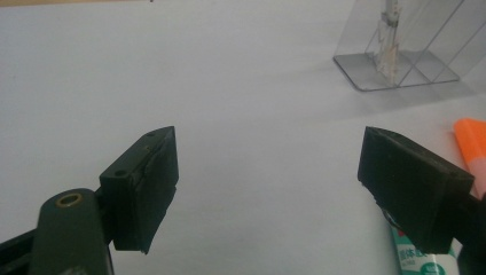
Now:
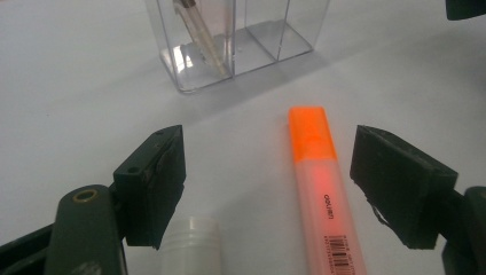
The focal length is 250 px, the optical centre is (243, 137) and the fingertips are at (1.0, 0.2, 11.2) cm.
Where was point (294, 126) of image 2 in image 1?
[463, 132]
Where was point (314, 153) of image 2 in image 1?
[483, 155]
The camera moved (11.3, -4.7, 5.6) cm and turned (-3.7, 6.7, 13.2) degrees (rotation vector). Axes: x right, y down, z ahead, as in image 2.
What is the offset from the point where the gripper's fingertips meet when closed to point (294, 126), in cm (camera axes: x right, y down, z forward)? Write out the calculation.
Same point in image 1: (463, 132)
Lens distortion: small
Corrected for the turn = (463, 132) rotated by (3.7, -6.7, -13.2) degrees = (410, 74)
Parallax in x = 410 - 294 = 116 px
Pixels from centre = 410 - 243 = 167 px
Depth = (focal length × move right - pixels from centre × move ahead) / parallax = (250 × 11.3 - 167 × 5.6) / 116 = (2825 - 935.2) / 116 = 1889.8 / 116 = 16.3 cm
Right of the camera = (x - centre x) × depth / focal length = (294 - 243) × 16.3 / 250 = 3.3 cm
Down from the camera = (y - centre y) × depth / focal length = (126 - 137) × 16.3 / 250 = -0.7 cm
From the fingertips = (right, down, depth) - fingertips = (3.3, -0.7, 16.3) - (1.0, 0.2, 11.2) = (2.3, -0.9, 5.1) cm
Would closing now pinch that exact spot? no
